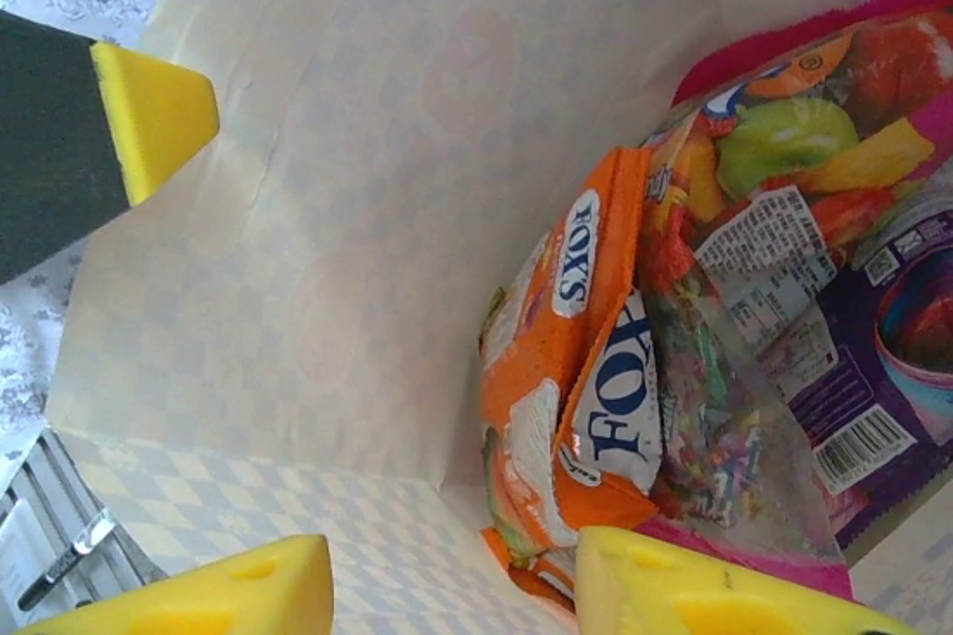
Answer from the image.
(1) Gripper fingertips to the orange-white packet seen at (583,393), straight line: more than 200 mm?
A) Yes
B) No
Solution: B
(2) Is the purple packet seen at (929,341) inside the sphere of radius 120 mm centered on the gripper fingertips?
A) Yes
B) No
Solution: B
